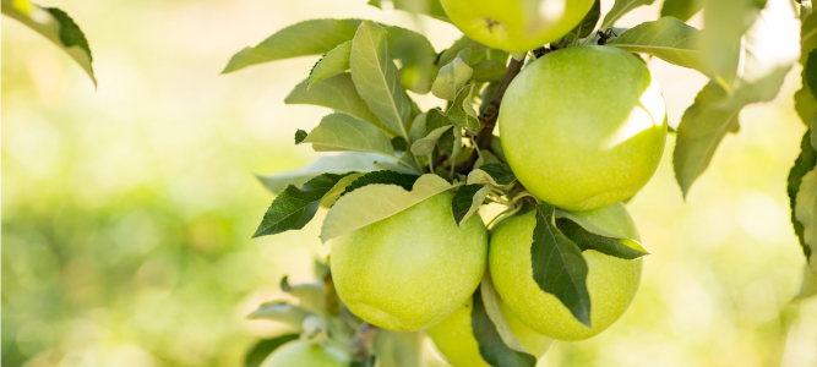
(1) I'm curious how wide the green apple at (x=583, y=126) is. Use centimetres. Number only.
Solution: 7.1
(2) Out of the green apple at (x=583, y=126) and the green leaf at (x=332, y=39), which one is the farther away?
Solution: green leaf
(3) What's the spatial distance between the green apple at (x=583, y=126) and the green leaf at (x=332, y=39) (centimetres)? Number only.
Solution: 14.8
(4) What is the maximum extent of the green leaf at (x=332, y=39) (centimetres)? Number only.
Solution: 10.5
